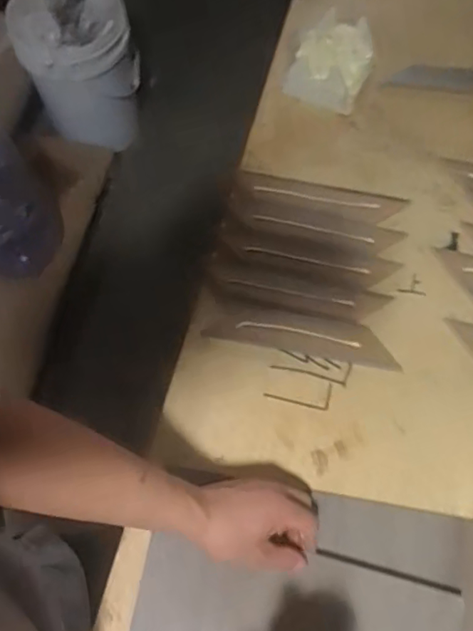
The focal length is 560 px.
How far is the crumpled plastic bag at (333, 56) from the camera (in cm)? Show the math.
Endpoints: (364, 17), (328, 111)
Physical span ≈ 13.2 cm
Apparent span = √((364 − 328)² + (111 − 17)²) = 101 px
Depth = focal length × physical span / apparent span = 560 × 13.2 / 101 = 73.2 cm
